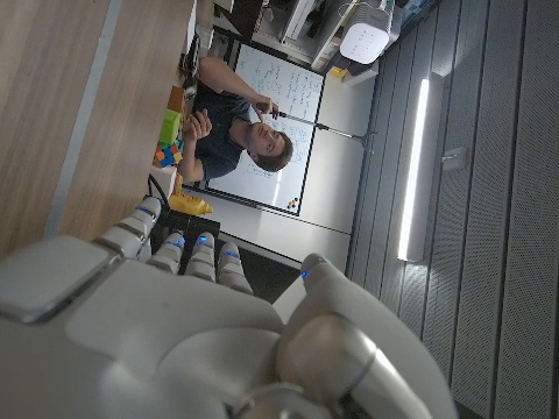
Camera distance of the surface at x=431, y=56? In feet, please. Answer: 7.4 feet
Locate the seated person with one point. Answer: x=232, y=128
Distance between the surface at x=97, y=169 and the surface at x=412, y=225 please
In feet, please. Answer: 6.5 feet
